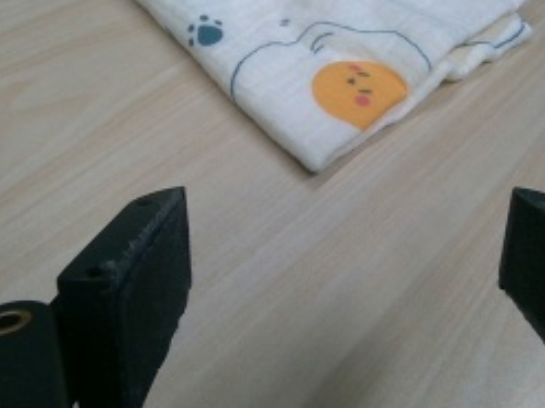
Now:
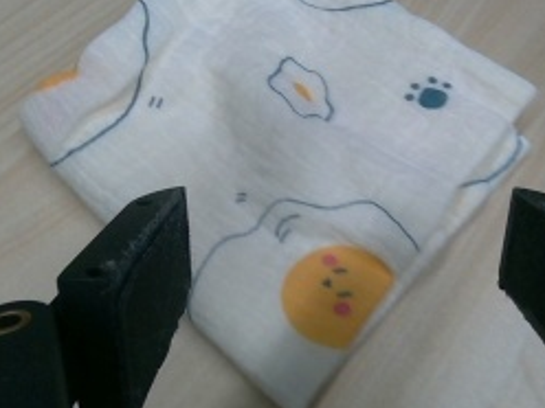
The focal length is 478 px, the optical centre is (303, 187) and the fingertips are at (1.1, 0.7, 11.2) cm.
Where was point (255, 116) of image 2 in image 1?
out of view
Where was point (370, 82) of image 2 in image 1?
out of view
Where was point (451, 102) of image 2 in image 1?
out of view
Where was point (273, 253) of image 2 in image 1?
[308, 58]
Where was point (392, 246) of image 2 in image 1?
[408, 63]
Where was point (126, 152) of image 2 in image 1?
out of view
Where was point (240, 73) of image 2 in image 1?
out of view
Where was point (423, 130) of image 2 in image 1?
[441, 0]
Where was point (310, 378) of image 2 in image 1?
[331, 139]
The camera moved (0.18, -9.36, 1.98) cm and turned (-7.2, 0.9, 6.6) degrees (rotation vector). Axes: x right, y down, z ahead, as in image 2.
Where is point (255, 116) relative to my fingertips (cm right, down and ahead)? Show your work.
Same point in image 1: out of view, so can't triangulate
Depth: about 17.4 cm
Right of the camera = (x - centre x) * depth / focal length = (255 - 303) * 17.4 / 478 = -1.7 cm
Down from the camera = (y - centre y) * depth / focal length = (116 - 187) * 17.4 / 478 = -2.6 cm
From the fingertips = (right, down, depth) - fingertips = (-1.7, -2.6, 17.4) - (1.1, 0.7, 11.2) = (-2.8, -3.3, 6.2) cm
Between the fingers? no
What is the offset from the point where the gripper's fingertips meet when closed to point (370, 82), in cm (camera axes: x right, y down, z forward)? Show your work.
Same point in image 1: out of view, so can't triangulate
Depth: about 18.8 cm
Right of the camera = (x - centre x) * depth / focal length = (370 - 303) * 18.8 / 478 = 2.6 cm
Down from the camera = (y - centre y) * depth / focal length = (82 - 187) * 18.8 / 478 = -4.1 cm
From the fingertips = (right, down, depth) - fingertips = (2.6, -4.1, 18.8) - (1.1, 0.7, 11.2) = (1.5, -4.8, 7.6) cm
Between the fingers? no
